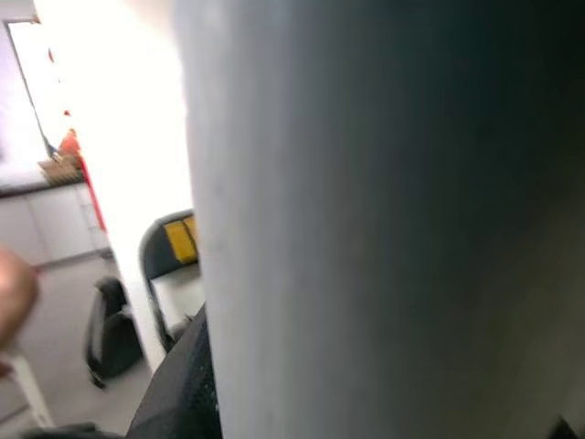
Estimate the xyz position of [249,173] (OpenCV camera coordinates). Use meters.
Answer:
(-0.007, -0.007, 0.061)

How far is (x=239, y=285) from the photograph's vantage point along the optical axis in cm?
7.1

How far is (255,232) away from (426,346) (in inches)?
1.41

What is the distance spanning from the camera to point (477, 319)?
2.46 inches

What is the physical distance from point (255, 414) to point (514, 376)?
0.050m

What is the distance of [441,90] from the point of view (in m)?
0.047

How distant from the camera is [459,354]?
2.55 inches

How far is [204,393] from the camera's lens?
8.0 cm

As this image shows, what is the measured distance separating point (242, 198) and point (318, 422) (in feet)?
0.151

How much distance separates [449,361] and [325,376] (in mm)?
22

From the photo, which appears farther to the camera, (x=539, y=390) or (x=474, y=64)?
(x=539, y=390)

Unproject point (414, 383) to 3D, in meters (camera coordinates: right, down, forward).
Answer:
(0.022, 0.030, 0.067)

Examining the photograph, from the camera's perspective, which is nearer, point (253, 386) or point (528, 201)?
point (528, 201)

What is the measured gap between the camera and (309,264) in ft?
0.200

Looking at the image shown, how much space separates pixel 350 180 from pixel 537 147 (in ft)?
0.081

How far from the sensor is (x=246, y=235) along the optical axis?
0.215ft

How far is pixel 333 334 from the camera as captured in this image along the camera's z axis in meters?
0.065

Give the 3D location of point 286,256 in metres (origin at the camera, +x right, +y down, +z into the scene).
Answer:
(-0.001, 0.007, 0.062)

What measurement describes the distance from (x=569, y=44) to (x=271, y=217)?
45mm

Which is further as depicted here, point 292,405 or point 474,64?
point 292,405

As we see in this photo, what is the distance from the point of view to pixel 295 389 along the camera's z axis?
0.071m
